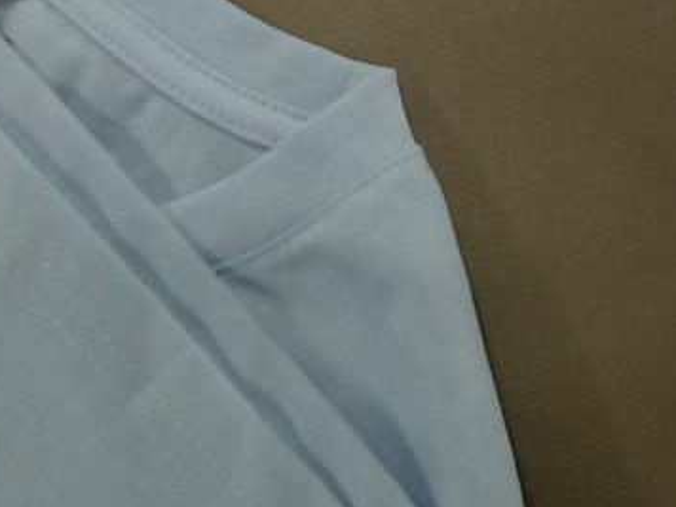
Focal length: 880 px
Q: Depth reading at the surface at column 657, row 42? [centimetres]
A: 17.3 centimeters
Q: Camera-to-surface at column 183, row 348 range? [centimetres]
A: 18.2 centimeters
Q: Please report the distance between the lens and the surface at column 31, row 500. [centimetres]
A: 18.3 centimeters
